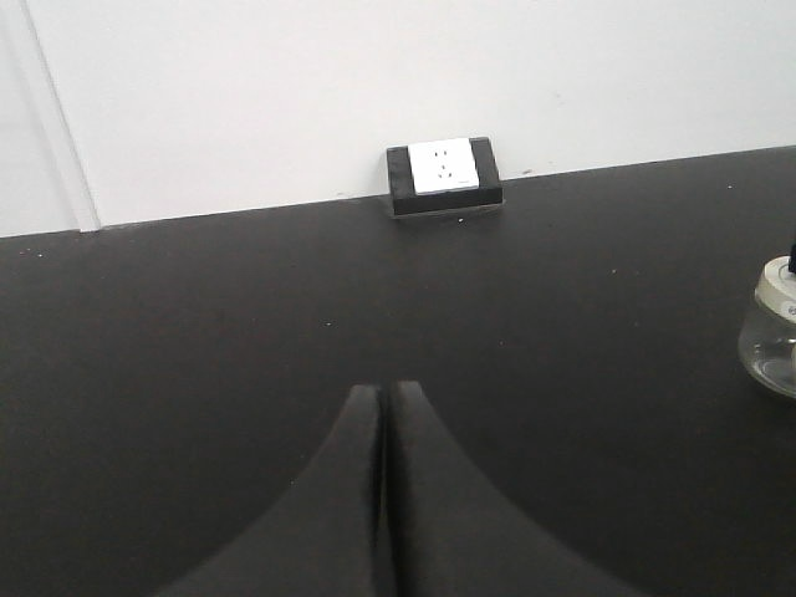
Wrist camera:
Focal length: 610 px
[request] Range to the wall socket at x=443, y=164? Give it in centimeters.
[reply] 82.7
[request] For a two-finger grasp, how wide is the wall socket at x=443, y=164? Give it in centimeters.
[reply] 8.6
